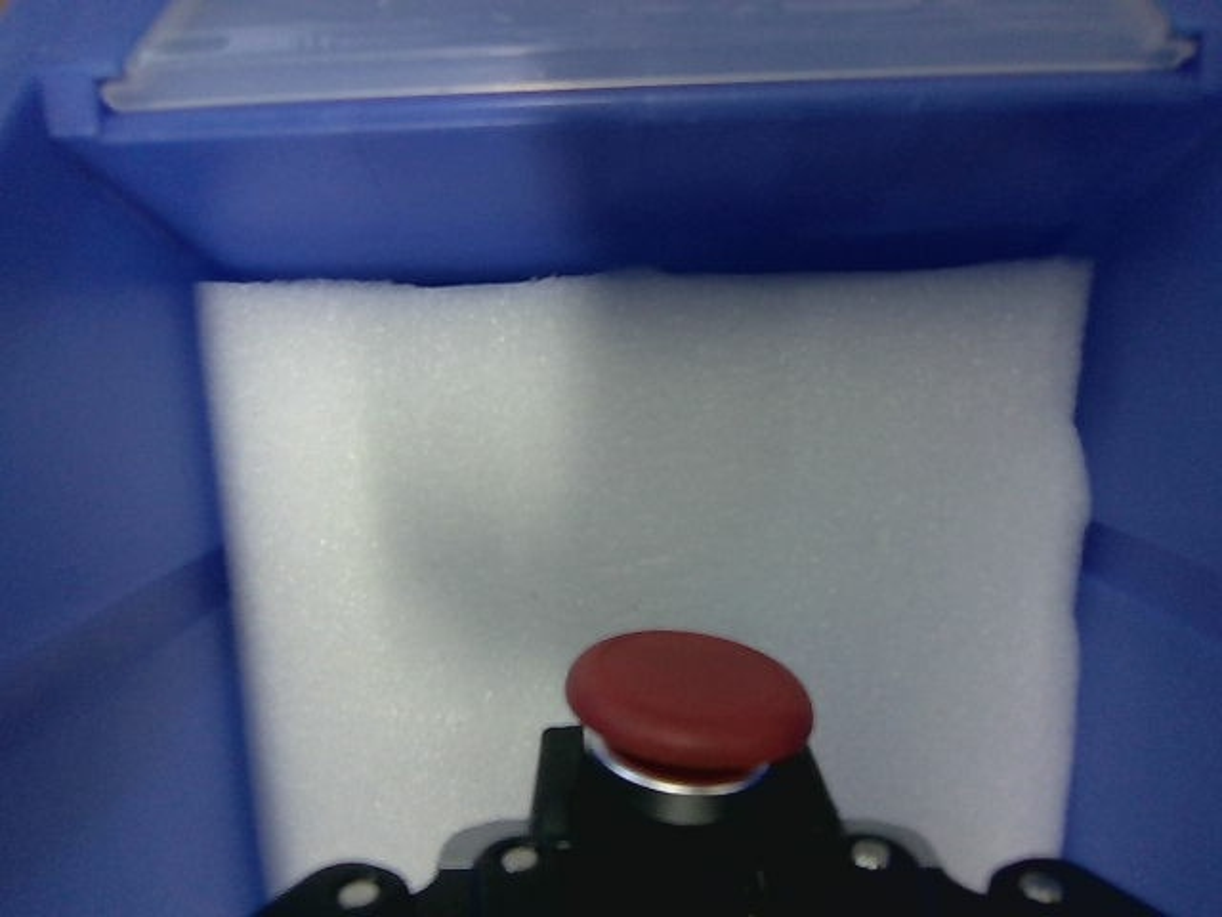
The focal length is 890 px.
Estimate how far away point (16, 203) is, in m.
0.123
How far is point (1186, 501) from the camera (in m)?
0.148
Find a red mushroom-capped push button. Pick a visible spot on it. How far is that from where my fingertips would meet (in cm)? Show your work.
Where the fingertips would meet: at (684, 779), depth ≈ 16.0 cm
Red mushroom-capped push button: at (694, 707), depth ≈ 11.9 cm
Ahead = object depth - fingertip depth = 11.9 - 16.0 = -4.1 cm
Right of the fingertips ≈ -0.2 cm
Down from the fingertips ≈ -2.4 cm
Distance = √(ahead² + right² + down²) = √((-4.1)² + (-0.2)² + (-2.4)²) = 4.8 cm
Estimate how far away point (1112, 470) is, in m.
0.167
